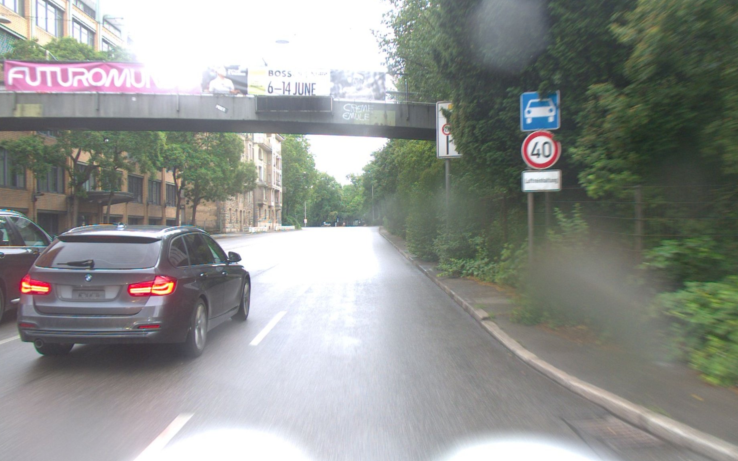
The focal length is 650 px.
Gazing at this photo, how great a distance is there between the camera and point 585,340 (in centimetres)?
817

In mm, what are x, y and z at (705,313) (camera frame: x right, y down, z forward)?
(3464, 811, 6599)

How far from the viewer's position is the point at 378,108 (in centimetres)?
2158

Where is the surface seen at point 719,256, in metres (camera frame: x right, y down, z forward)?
(4.30, 0.31, 7.87)

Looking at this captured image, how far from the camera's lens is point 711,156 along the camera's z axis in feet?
25.2

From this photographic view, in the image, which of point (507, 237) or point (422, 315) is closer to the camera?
point (422, 315)

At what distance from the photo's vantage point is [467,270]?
643 inches

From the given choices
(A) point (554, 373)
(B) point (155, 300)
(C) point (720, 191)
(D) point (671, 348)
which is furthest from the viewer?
(C) point (720, 191)

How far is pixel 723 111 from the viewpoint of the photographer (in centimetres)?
839

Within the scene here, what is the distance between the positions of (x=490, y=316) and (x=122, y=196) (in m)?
53.1

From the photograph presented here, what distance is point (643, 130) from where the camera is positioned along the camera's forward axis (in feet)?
28.6

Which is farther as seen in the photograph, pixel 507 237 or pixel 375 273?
pixel 375 273

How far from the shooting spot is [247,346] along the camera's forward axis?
8143mm

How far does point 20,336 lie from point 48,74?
1658 centimetres

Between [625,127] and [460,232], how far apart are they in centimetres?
907

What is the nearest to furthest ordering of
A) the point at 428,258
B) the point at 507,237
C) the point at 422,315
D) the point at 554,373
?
the point at 554,373, the point at 422,315, the point at 507,237, the point at 428,258

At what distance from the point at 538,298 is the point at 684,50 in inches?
150

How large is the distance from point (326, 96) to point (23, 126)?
1016cm

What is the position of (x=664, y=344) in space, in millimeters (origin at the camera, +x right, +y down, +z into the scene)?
(3469, 1269, 7545)

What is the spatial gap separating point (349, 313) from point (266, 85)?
11.9 meters

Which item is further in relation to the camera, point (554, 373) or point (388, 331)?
point (388, 331)

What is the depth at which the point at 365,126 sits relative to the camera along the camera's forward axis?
70.6ft

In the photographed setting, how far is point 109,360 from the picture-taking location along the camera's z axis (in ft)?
19.1
